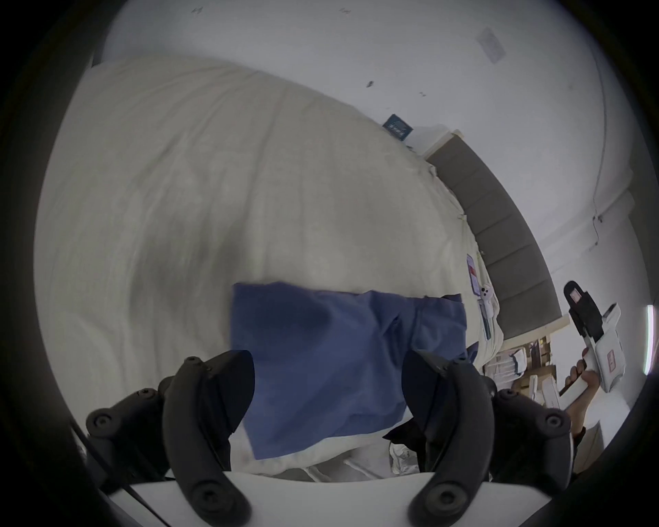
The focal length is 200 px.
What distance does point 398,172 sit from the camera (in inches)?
22.62

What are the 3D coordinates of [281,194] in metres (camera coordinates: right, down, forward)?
(-0.067, -0.098, 0.256)

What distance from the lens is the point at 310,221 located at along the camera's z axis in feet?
0.87

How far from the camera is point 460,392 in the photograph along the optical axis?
0.05 metres

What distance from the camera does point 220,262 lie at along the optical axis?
0.17m

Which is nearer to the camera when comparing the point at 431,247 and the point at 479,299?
the point at 431,247

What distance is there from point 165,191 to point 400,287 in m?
0.37

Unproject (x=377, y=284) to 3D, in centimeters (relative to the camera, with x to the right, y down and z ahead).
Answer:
(7.2, 3.1, 28.7)

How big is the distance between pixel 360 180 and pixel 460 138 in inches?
39.94

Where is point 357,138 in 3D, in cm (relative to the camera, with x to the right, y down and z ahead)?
(8.6, -40.0, 53.2)

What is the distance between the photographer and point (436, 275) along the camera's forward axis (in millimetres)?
420

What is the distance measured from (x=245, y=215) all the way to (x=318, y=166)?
19.3 cm

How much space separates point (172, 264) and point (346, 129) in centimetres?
61.5

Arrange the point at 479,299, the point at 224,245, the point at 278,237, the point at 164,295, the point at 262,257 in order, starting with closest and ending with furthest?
the point at 164,295 → the point at 224,245 → the point at 262,257 → the point at 278,237 → the point at 479,299

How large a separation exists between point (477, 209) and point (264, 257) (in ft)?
3.20

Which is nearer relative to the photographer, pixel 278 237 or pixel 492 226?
pixel 278 237

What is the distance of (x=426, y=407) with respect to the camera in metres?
0.07

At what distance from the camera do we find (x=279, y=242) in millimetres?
222

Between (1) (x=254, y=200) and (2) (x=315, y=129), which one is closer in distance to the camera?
(1) (x=254, y=200)

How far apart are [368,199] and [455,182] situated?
0.82 metres

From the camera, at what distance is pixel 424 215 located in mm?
525

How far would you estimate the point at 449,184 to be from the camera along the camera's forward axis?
879 mm

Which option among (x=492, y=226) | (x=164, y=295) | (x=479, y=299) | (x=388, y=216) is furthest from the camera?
(x=492, y=226)
